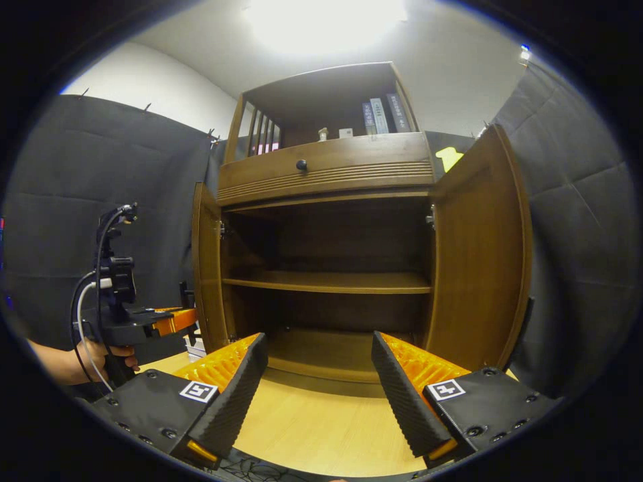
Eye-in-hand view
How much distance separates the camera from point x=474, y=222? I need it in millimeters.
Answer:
roughly 199 millimeters
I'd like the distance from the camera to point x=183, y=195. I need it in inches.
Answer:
roughly 41.1 inches
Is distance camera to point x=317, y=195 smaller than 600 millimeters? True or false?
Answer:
true
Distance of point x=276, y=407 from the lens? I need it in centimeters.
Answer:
roughly 39.8 centimeters
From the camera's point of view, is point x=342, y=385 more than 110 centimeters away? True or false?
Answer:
false
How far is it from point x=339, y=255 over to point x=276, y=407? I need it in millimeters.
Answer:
roughly 635 millimeters
